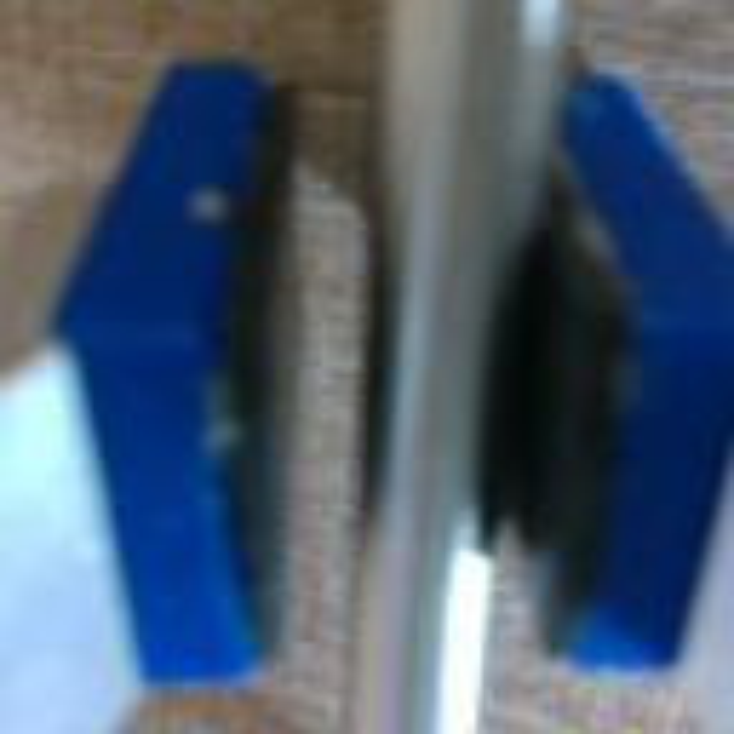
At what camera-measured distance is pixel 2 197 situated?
0.087 m

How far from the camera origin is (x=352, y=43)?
0.244 ft

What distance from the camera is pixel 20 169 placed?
86 mm

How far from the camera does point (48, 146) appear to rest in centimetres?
8.5

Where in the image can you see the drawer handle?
[455, 375]

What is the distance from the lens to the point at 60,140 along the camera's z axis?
0.084m

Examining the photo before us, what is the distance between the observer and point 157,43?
0.259ft

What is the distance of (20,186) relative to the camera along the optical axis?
8.7 centimetres

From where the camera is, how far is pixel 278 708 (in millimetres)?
105
